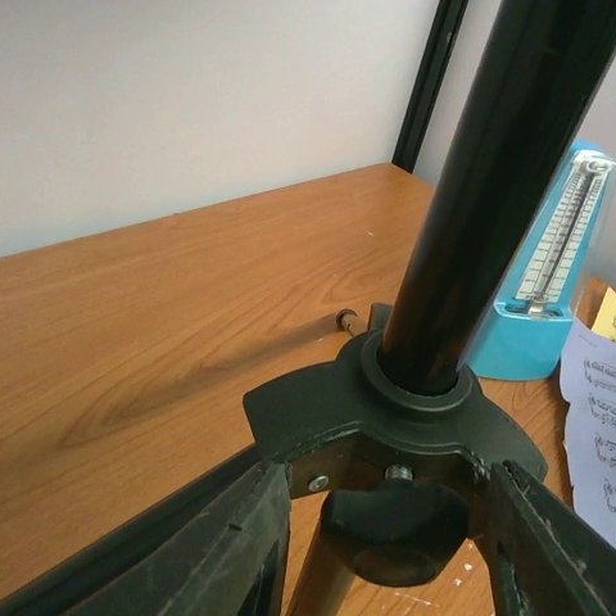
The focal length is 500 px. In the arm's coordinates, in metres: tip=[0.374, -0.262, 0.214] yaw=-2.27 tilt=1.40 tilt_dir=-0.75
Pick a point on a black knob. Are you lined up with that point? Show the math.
Black knob: pixel (394, 533)
Going straight down, the gripper lands at: (388, 493)
Gap right in the picture ~ 0.001 m
Gap up in the picture ~ -0.009 m
Picture right, in the arm's axes = (cos(yaw), sin(yaw)) = (cos(-2.27), sin(-2.27)) = (-0.644, -0.765)
Picture up, in the arm's axes = (-sin(yaw), cos(yaw)) = (0.765, -0.644)
Move = gap right * picture right + gap up * picture up = 0.001 * (-0.644, -0.765) + (-0.009) * (0.765, -0.644) = (-0.008, 0.005) m
New position = tip + move = (0.374, -0.262) + (-0.008, 0.005) = (0.366, -0.257) m
Distance to move = sqrt((-0.008)**2 + 0.005**2) = 0.009 m
Lined up (within 0.02 m)? 0.009 < 0.02, so yes
